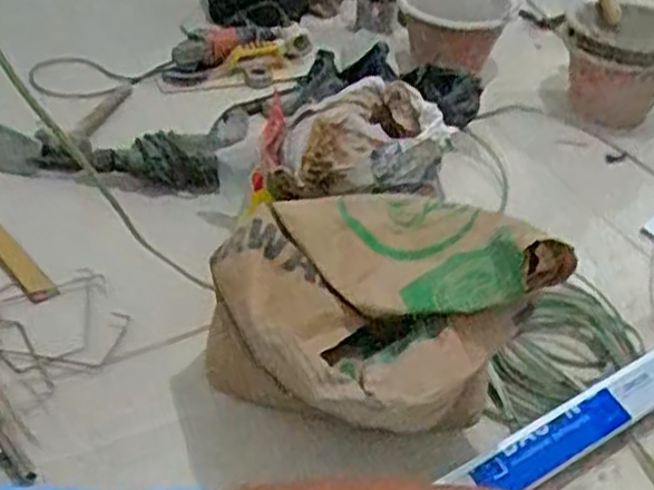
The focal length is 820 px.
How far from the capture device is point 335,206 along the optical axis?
3.296ft

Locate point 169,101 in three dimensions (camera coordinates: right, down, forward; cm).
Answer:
(-31.7, -28.9, 165.0)

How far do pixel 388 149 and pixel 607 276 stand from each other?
1.594 feet

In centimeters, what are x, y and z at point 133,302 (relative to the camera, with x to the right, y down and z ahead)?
(-28.1, 8.3, 118.7)

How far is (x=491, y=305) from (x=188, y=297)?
1.543 ft

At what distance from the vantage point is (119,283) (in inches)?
47.61

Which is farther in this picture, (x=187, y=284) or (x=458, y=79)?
(x=458, y=79)

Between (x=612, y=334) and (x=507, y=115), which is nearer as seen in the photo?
(x=612, y=334)

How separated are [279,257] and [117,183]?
55.6 cm

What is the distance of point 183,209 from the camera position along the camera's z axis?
55.64 inches

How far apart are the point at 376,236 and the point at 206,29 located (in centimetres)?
95.2

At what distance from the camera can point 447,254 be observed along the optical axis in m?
0.942

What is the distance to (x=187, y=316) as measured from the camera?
113.6cm

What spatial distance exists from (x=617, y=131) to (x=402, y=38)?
48.4cm

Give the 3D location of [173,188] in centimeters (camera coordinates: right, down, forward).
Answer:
(-26.0, -9.5, 138.4)

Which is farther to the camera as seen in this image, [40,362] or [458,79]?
[458,79]

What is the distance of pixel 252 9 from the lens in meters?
1.652

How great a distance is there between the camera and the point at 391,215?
974 millimetres

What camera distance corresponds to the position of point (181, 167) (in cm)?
136.4

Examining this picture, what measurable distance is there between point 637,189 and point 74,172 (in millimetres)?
1067

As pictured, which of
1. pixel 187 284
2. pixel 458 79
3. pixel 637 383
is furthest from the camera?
pixel 458 79

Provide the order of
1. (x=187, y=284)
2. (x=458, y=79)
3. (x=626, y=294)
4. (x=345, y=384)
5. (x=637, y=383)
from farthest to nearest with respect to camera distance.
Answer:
(x=458, y=79) > (x=626, y=294) > (x=187, y=284) > (x=637, y=383) > (x=345, y=384)

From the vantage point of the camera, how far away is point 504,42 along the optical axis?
172.6cm
